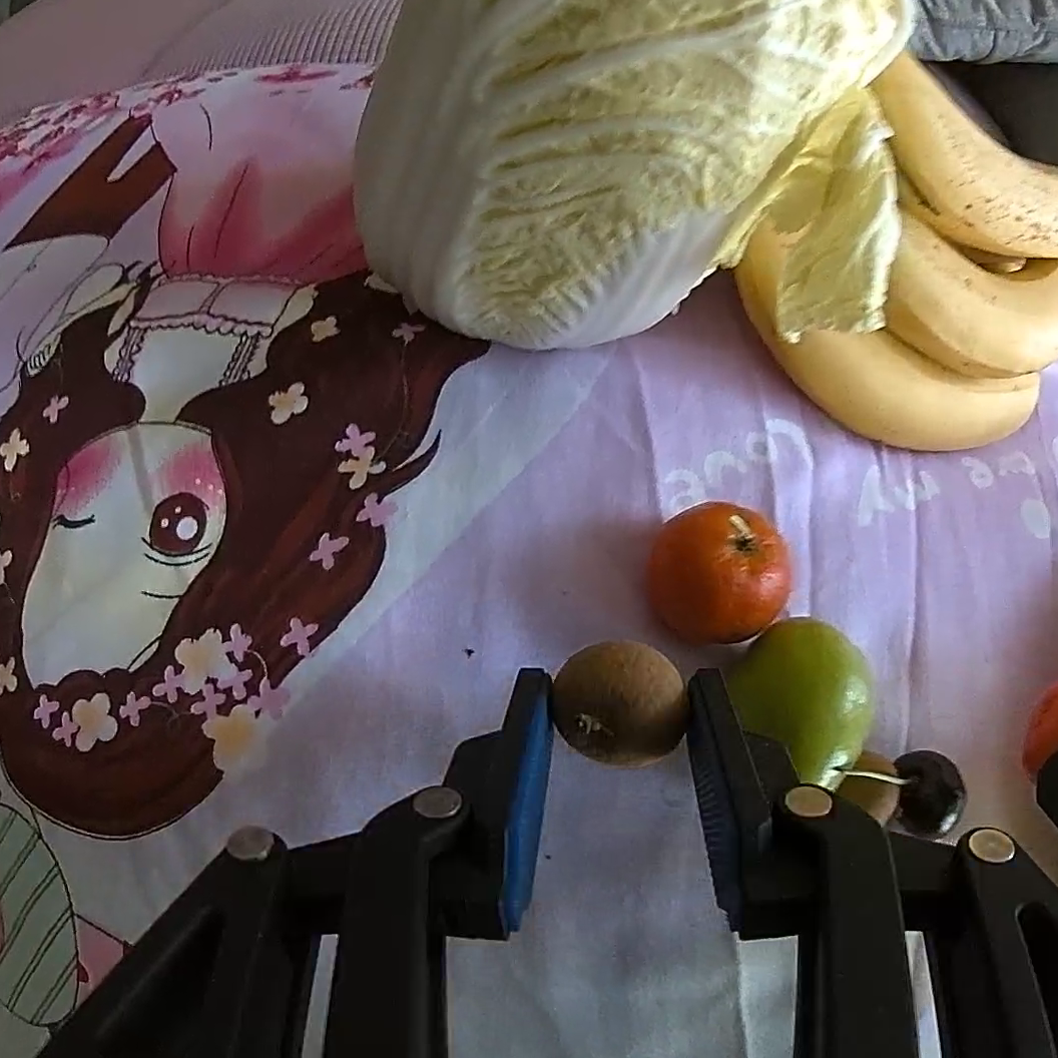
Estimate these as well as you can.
Please check if the small brown fruit at (x=618, y=693)'s width goes beyond 1 centimetre. Return JSON. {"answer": true}
Please tell me the depth of the cartoon-print cloth at (x=190, y=540) as seen from the camera. Answer in cm. Return JSON. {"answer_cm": 14}
What's the distance from my viewpoint to the small brown fruit at (x=618, y=693) (cm)? Return JSON. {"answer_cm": 11}
Give me the direct distance from the green fruit at (x=803, y=684) to the cartoon-print cloth at (x=190, y=540). Answer in cm. Return JSON. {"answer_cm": 17}
If I'm looking through this camera, how far away is the green fruit at (x=803, y=684) (cm)? Return JSON. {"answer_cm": 13}
